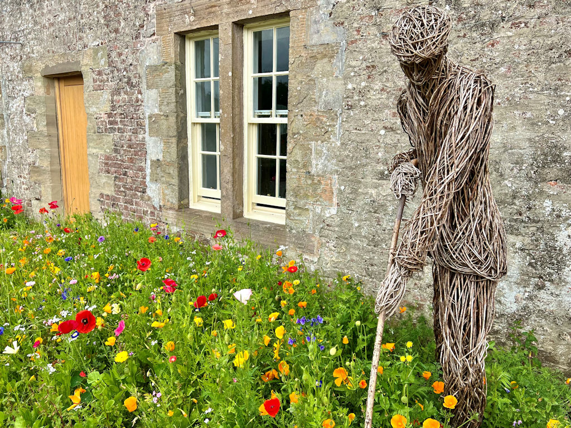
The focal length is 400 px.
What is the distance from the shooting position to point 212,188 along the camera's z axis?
497 cm

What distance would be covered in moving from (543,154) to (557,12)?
35.2 inches

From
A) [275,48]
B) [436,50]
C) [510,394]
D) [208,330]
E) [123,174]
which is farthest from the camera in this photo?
[123,174]

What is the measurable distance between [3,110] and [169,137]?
15.4ft

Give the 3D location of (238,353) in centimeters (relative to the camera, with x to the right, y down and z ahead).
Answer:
(-25, 74, 215)

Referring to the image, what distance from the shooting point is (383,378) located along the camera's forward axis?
213 cm

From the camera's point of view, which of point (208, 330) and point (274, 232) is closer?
point (208, 330)

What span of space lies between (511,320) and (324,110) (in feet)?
7.31

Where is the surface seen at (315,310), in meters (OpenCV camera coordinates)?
(0.21, 0.70, 2.91)

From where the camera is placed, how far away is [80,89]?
243 inches

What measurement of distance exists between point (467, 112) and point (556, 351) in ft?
7.02

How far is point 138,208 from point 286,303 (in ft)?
10.7

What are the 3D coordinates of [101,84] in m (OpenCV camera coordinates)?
(-2.49, -1.75, 5.47)

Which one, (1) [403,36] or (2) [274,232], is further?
(2) [274,232]

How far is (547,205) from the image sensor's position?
274 cm

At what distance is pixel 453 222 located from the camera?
184cm

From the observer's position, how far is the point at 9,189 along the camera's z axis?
7.70m

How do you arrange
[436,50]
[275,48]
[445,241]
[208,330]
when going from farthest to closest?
[275,48] → [208,330] → [445,241] → [436,50]

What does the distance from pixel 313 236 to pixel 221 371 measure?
2.00 metres

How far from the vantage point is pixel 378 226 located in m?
3.42

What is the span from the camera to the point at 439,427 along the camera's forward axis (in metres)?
1.67

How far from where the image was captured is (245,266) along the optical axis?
366cm
